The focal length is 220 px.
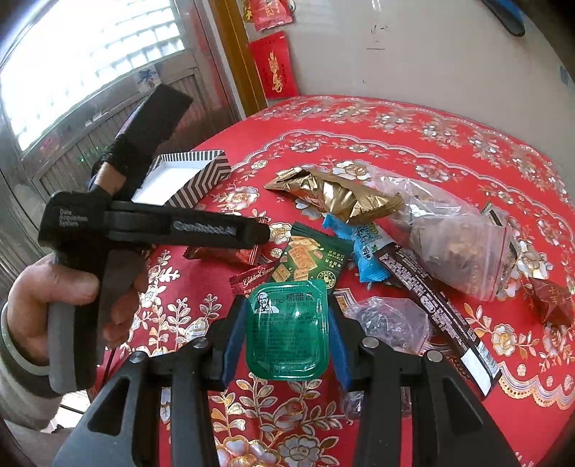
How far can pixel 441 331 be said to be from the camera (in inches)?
4.22

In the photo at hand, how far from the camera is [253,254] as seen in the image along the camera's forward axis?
7.48 inches

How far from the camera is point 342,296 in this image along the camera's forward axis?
0.529 ft

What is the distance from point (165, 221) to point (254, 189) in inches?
7.67

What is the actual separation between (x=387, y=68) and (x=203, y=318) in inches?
26.36

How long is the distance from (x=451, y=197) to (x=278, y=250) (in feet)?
0.497

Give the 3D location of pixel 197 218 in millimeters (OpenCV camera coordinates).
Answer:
(-46, -13, 108)

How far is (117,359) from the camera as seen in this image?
0.506 feet

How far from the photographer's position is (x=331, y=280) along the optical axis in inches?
6.14

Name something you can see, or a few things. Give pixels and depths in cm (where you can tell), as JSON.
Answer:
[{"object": "long dark bar", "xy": [435, 309], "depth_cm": 11.5}, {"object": "clear bag", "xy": [453, 233]}, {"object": "green sauce tub", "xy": [287, 332], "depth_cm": 10.4}]

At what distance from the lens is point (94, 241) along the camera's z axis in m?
0.075

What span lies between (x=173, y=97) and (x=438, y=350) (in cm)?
23.7

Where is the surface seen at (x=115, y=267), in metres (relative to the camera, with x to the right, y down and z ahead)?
(-0.086, 0.012, 0.087)

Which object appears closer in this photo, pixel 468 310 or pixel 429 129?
pixel 468 310

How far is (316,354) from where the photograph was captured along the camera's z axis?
9.7 centimetres

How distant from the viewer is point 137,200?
35.9cm

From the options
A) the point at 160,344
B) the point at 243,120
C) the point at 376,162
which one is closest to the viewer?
the point at 160,344

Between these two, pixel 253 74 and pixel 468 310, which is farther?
pixel 253 74
